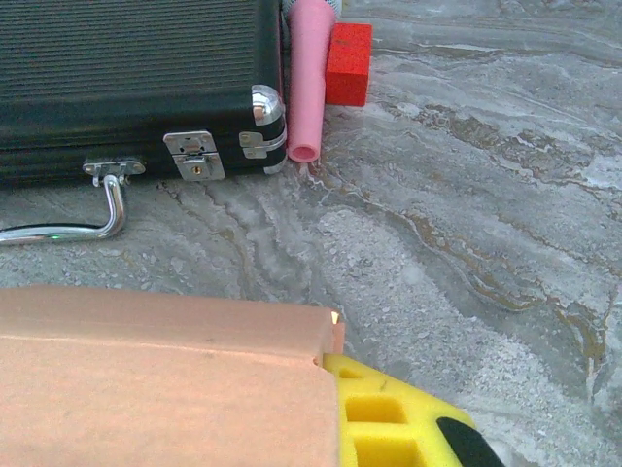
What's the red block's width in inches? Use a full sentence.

To grasp the red block, the gripper must open about 1 in.

